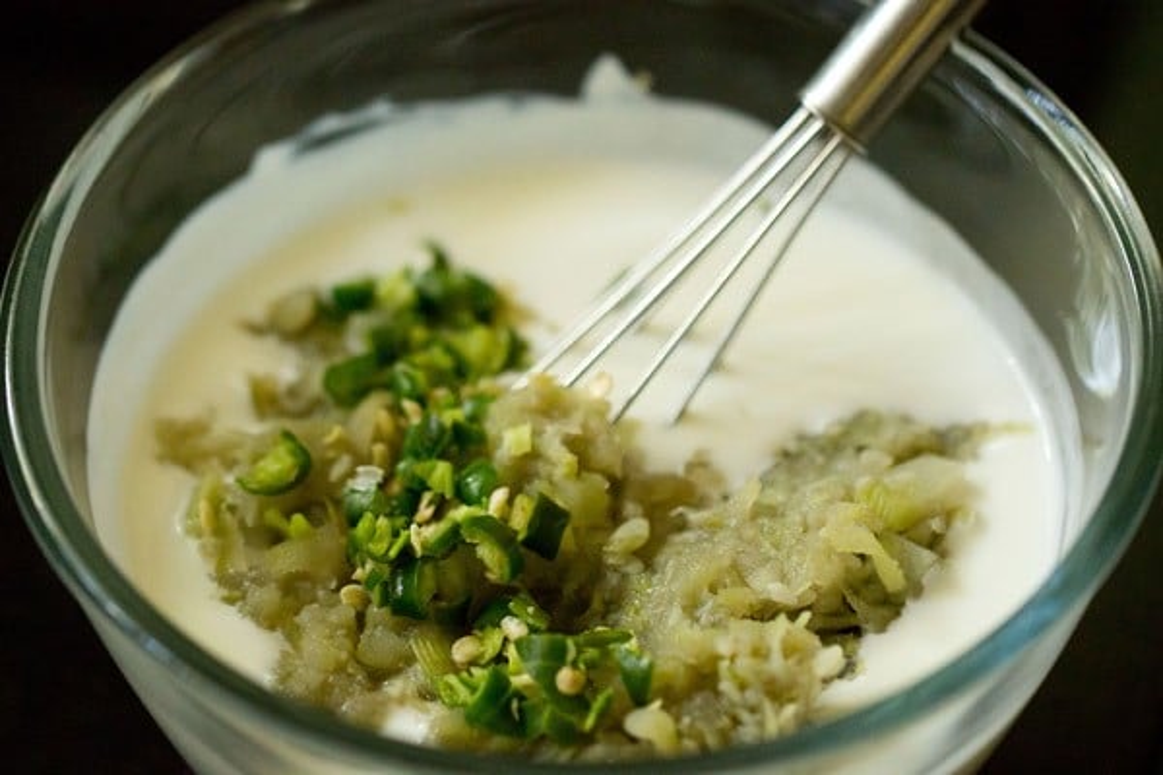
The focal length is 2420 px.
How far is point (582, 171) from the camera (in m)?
0.393
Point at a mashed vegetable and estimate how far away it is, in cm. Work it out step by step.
Location: (541, 537)
Edge pixels: (163, 456), (913, 595)
Apparent span = sqrt((913 - 163)^2 + (595 - 456)^2) = 763 px
True span ≈ 9.8 cm
Depth = focal length * true span / apparent span = 2420 * 9.8 / 763 = 31.1 cm
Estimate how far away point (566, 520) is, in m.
0.308
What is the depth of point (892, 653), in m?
0.301
